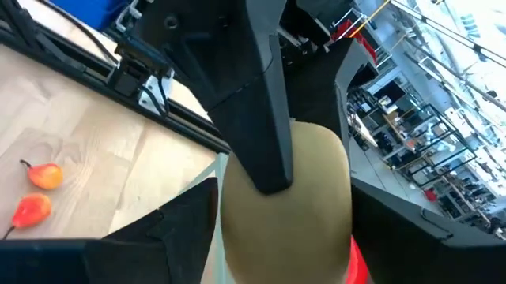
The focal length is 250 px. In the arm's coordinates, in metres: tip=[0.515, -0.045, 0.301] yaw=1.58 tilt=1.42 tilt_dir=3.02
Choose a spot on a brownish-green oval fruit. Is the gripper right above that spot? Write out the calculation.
Brownish-green oval fruit: at (287, 228)
Going straight down, the gripper lands at: (277, 186)
Offset right in the picture: about -0.002 m
Offset up in the picture: about -0.025 m
Picture right, in the arm's axes = (cos(yaw), sin(yaw)) = (cos(1.58), sin(1.58)) = (-0.009, 1.000)
Picture up, in the arm's axes = (-sin(yaw), cos(yaw)) = (-1.000, -0.009)
Move = offset right * picture right + offset up * picture up = -0.002 * (-0.009, 1.000) + (-0.025) * (-1.000, -0.009) = (0.025, -0.002) m
Goal = tip + move = (0.515, -0.045) + (0.025, -0.002) = (0.540, -0.047) m
Distance to move = sqrt(0.025^2 + (-0.002)^2) = 0.025 m
Lined up (within 0.02 m)? 0.025 >= 0.02, so no
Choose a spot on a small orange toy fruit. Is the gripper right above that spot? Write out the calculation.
Small orange toy fruit: at (44, 173)
Going straight down, the gripper lands at: (277, 186)
Offset right in the picture: about -0.124 m
Offset up in the picture: about 0.151 m
Picture right, in the arm's axes = (cos(yaw), sin(yaw)) = (cos(1.58), sin(1.58)) = (-0.009, 1.000)
Picture up, in the arm's axes = (-sin(yaw), cos(yaw)) = (-1.000, -0.009)
Move = offset right * picture right + offset up * picture up = -0.124 * (-0.009, 1.000) + 0.151 * (-1.000, -0.009) = (-0.150, -0.125) m
Goal = tip + move = (0.515, -0.045) + (-0.150, -0.125) = (0.365, -0.170) m
Distance to move = sqrt((-0.150)^2 + (-0.125)^2) = 0.195 m
Lined up (within 0.02 m)? 0.195 >= 0.02, so no
